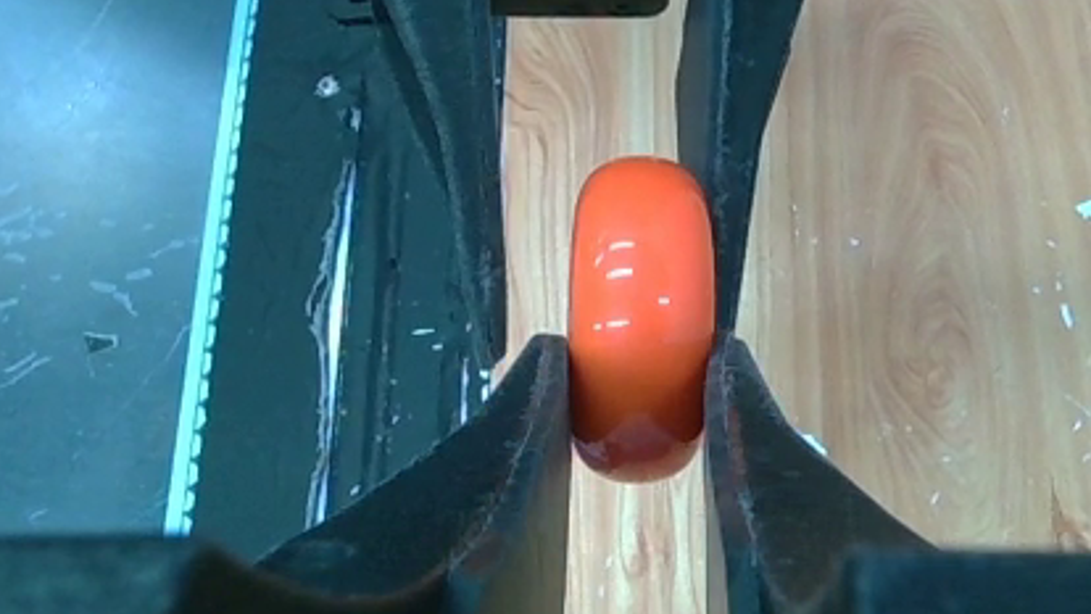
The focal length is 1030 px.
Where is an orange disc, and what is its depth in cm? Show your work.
Pixel: (639, 317)
Edges: (643, 159), (643, 480)
Span in the image = 480 - 159 = 321 px
True span ≈ 4.5 cm
Depth = focal length * true span / span in the image = 1030 * 4.5 / 321 = 14.4 cm
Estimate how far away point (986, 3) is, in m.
0.40
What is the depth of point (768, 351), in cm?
37.4
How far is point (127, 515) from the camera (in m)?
0.40
